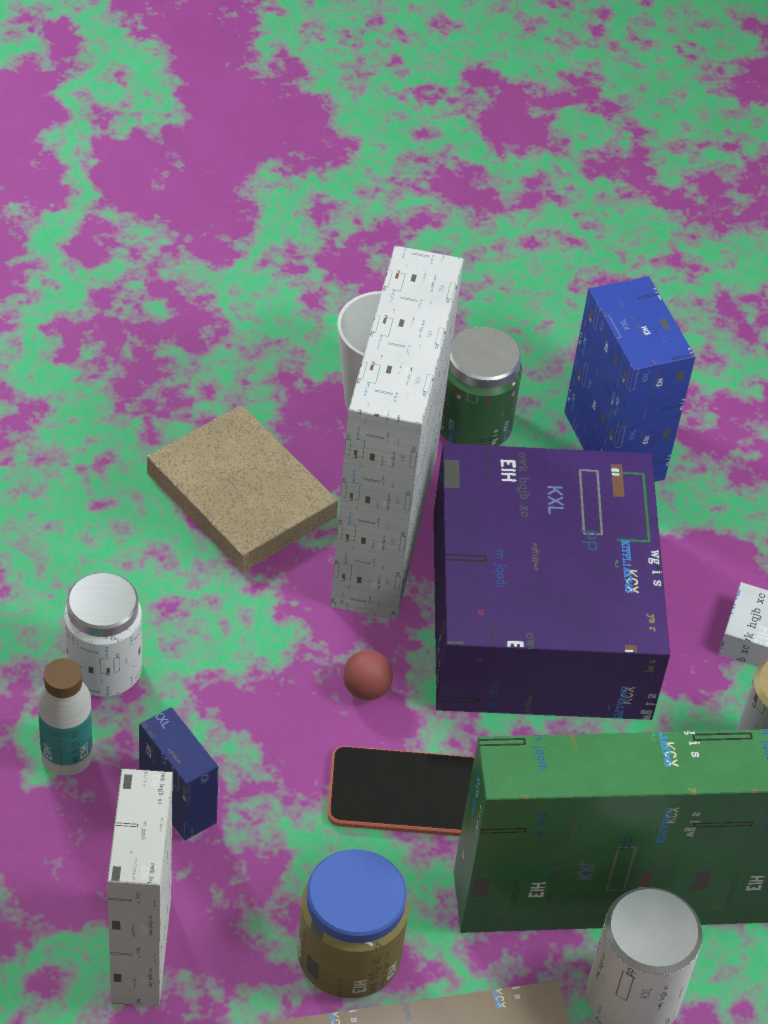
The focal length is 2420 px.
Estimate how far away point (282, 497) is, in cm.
217.2
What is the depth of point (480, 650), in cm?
199.9
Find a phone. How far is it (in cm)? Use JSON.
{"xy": [398, 790], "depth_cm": 200.2}
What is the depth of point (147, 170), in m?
2.47
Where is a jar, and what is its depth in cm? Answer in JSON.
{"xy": [481, 387], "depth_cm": 218.7}
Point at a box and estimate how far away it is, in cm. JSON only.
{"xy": [548, 583], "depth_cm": 204.1}
